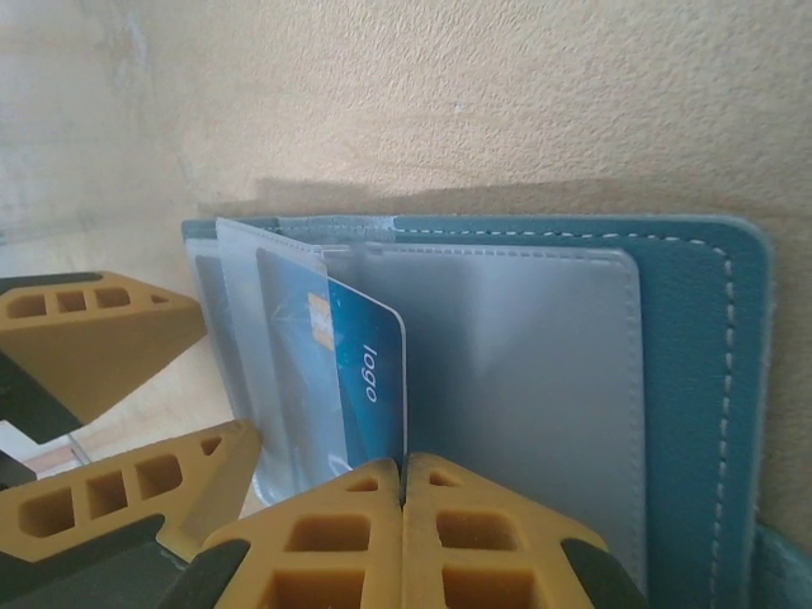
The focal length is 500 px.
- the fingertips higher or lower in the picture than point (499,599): higher
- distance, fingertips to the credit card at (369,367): 2.3 cm
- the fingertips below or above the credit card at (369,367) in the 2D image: below
